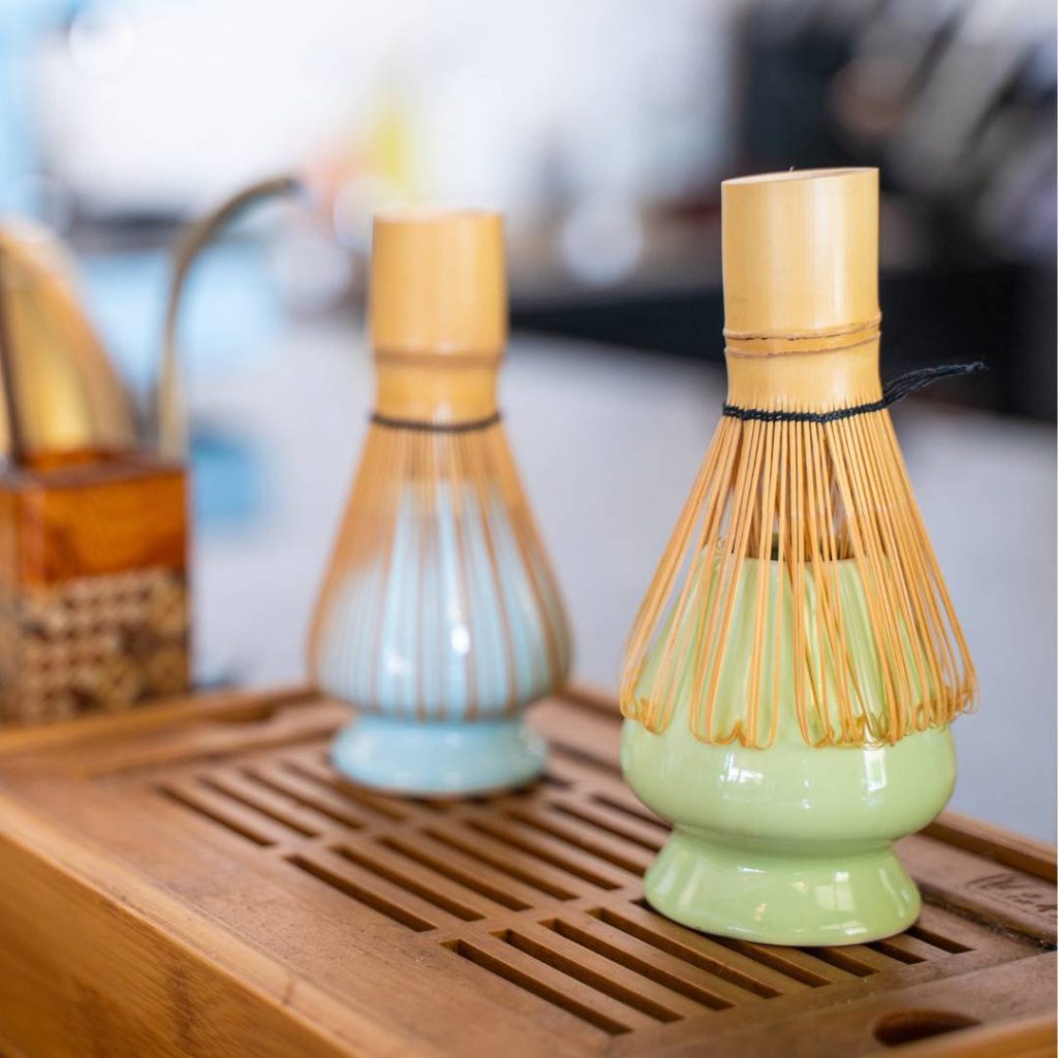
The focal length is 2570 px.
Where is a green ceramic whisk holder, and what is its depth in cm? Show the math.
Pixel: (786, 832)
Endpoints: (636, 794), (920, 829)
Span in pixels = √((920 − 636)² + (829 − 794)²) = 286 px
Physical span ≈ 5.5 cm
Distance = focal length × physical span / span in pixels = 2570 × 5.5 / 286 = 49.4 cm
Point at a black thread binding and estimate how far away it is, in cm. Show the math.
Pixel: (848, 412)
Endpoints: (728, 416), (986, 368)
Span in pixels = √((986 − 728)² + (416 − 368)²) = 262 px
Physical span ≈ 5.2 cm
Distance = focal length × physical span / span in pixels = 2570 × 5.2 / 262 = 51.0 cm
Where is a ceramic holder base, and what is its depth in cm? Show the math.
Pixel: (783, 889)
Endpoints: (648, 878), (919, 901)
Span in pixels = √((919 − 648)² + (901 − 878)²) = 272 px
Physical span ≈ 5.3 cm
Distance = focal length × physical span / span in pixels = 2570 × 5.3 / 272 = 50.1 cm
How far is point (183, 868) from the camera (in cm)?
53.3
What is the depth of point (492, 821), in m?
0.578
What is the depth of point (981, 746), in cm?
68.5
